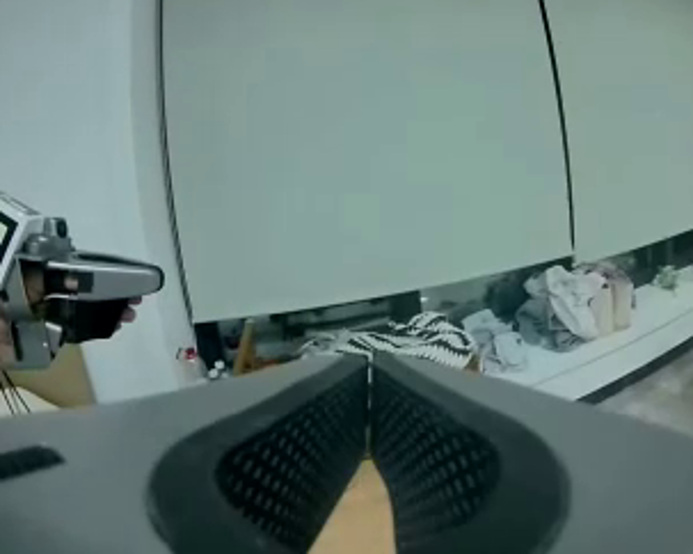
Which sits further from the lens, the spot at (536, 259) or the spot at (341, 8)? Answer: The spot at (536, 259) is more distant.
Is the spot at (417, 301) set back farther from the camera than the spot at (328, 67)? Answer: yes
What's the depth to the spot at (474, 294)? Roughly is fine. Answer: About 194 centimeters from the camera.
